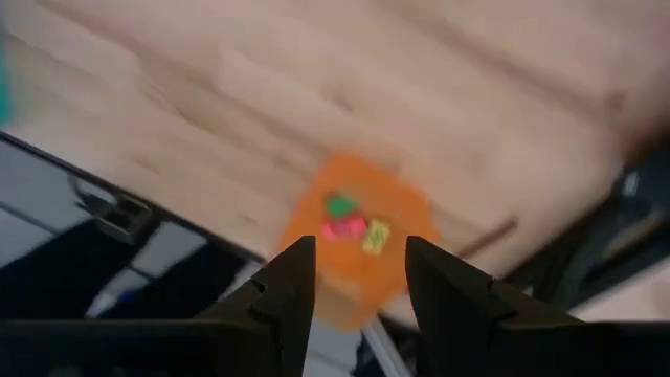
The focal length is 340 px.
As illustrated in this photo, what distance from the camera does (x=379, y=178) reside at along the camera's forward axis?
0.322m

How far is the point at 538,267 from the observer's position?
1.054 ft

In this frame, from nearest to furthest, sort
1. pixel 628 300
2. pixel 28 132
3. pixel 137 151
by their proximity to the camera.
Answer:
pixel 628 300
pixel 137 151
pixel 28 132

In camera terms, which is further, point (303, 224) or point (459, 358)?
point (303, 224)

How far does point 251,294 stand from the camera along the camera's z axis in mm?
67

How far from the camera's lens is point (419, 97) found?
0.271 meters

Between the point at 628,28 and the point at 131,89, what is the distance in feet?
1.360

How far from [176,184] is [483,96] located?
1.117ft

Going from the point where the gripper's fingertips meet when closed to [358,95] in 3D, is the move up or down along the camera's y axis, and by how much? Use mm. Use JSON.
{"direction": "up", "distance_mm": 97}

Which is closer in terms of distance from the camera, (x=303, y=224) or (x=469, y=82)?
(x=469, y=82)

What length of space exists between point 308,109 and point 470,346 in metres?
0.261

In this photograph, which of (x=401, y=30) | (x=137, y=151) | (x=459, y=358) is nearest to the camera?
(x=459, y=358)

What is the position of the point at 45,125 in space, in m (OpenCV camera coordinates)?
(-0.350, -0.079, 0.410)

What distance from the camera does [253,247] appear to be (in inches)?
16.99

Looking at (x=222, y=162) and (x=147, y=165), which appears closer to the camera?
(x=222, y=162)

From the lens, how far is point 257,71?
295mm

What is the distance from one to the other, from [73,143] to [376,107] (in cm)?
38.0

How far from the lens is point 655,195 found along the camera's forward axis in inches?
9.62

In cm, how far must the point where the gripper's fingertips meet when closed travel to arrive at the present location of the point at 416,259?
1.9

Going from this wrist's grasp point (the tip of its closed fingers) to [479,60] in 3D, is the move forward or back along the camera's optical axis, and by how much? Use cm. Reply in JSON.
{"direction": "forward", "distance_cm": 13.6}

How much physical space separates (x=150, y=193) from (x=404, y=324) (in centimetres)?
36.0

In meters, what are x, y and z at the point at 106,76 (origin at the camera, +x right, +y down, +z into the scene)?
(-0.231, -0.116, 0.343)

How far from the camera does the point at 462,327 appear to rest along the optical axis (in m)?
0.071

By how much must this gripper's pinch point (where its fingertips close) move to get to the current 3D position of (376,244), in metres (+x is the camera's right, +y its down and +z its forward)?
(0.034, 0.036, 0.235)

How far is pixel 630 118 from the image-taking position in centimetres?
24.2

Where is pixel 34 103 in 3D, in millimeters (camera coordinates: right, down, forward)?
(-349, -102, 394)

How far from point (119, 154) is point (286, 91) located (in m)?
0.243
